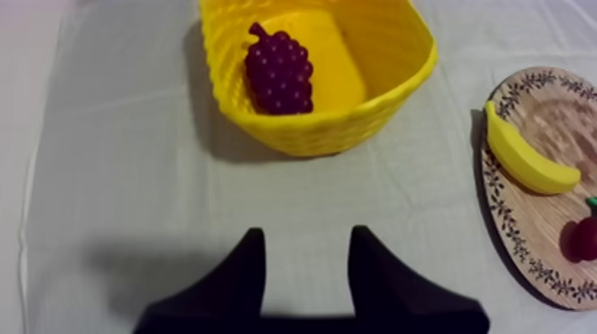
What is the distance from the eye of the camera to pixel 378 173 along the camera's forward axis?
1.144 feet

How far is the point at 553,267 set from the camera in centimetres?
29.1

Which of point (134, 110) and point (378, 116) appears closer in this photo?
point (378, 116)

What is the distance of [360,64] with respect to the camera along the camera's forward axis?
1.272 ft

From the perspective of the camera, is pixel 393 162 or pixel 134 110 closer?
pixel 393 162

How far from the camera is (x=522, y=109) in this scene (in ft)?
1.18

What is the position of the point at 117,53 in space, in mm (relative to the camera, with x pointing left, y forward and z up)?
(256, 420, 164)

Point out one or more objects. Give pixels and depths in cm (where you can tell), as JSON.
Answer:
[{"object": "glossy small red fruit", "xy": [584, 237], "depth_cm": 27.7}, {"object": "yellow basket", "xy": [355, 133]}, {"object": "round wooden board", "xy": [551, 222], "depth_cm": 31.6}]

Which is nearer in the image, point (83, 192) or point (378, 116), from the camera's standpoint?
point (378, 116)

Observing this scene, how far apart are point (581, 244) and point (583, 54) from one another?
33.9 centimetres

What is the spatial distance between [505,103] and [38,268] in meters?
0.61

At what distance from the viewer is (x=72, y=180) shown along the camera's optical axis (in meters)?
0.36

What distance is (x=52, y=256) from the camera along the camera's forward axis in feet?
1.07

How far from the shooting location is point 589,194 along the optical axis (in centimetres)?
32.3

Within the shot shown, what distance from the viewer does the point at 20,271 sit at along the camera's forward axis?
31.9 cm

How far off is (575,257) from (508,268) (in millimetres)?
102

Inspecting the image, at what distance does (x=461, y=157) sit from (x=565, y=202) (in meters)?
0.16

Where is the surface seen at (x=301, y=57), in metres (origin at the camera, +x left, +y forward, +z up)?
(-0.004, 0.350, 0.118)
